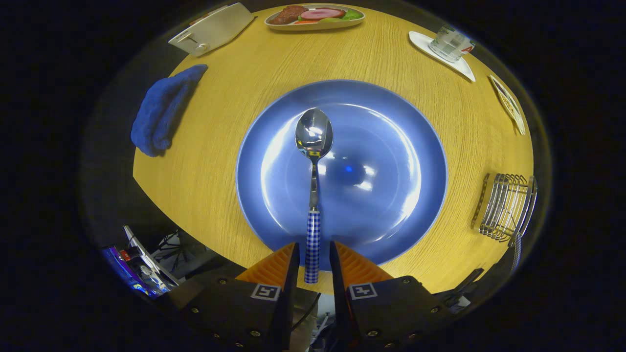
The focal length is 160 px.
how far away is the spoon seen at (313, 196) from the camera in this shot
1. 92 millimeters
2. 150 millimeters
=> 2
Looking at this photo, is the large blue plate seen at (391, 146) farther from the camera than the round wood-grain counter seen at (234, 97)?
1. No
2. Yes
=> 1
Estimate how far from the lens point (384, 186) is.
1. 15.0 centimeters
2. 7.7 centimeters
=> 1
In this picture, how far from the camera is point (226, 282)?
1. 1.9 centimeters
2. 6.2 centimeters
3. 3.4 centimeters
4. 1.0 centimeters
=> 2
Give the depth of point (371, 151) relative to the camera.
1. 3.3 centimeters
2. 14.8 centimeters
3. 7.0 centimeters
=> 2
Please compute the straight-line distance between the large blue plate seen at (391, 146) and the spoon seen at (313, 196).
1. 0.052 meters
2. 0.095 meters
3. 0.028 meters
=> 2
